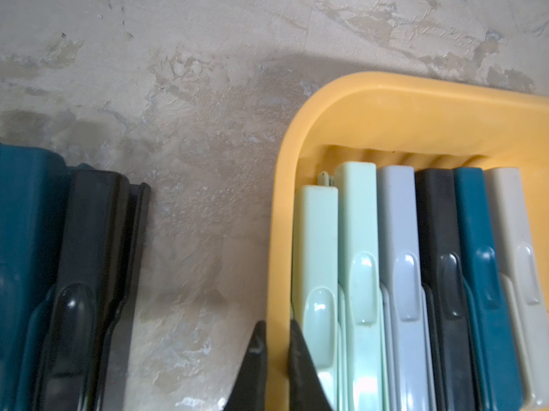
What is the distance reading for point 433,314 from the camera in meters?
0.13

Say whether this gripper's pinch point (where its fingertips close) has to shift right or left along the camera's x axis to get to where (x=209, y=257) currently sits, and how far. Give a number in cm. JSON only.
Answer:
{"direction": "left", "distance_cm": 4.4}

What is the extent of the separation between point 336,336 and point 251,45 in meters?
0.19

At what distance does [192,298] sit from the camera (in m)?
0.14

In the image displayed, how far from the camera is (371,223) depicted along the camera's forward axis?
127 millimetres

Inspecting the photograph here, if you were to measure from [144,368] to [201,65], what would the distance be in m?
0.18

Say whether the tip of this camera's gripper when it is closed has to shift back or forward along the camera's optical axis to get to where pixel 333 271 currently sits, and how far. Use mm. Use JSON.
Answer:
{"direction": "forward", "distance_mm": 21}

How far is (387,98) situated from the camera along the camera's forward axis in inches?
4.18

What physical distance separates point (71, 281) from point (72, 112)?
3.90 inches

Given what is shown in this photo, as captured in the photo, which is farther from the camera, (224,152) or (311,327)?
(224,152)

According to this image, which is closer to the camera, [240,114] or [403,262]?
[403,262]

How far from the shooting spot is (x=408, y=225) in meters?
0.13

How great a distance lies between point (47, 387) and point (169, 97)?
150 mm

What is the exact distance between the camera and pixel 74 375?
10.0 centimetres

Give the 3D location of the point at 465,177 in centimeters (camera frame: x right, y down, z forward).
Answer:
(12.5, -1.7, 14.6)

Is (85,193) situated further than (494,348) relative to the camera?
No

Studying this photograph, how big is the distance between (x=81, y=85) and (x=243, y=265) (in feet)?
0.48

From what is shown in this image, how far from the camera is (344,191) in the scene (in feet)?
0.42

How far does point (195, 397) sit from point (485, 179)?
0.23 m

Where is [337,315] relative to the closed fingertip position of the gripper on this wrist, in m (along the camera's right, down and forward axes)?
(0.029, 0.004, 0.021)

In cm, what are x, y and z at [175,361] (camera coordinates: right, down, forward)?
(-5.6, 8.4, 13.5)

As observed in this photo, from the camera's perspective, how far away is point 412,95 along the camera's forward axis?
4.15 inches

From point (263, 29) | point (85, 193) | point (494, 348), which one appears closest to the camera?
point (85, 193)

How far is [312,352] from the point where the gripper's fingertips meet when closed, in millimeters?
28

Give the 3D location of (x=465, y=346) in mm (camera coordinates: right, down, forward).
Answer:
(109, 75, 129)

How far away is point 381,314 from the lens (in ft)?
0.40

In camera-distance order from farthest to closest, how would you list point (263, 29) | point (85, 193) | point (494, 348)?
1. point (263, 29)
2. point (494, 348)
3. point (85, 193)
